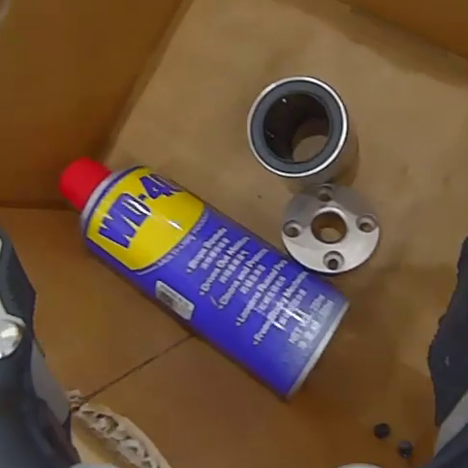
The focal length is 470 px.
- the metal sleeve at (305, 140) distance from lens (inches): 11.4
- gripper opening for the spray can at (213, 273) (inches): 2.4
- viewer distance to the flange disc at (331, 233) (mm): 275
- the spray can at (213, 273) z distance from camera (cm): 24.6
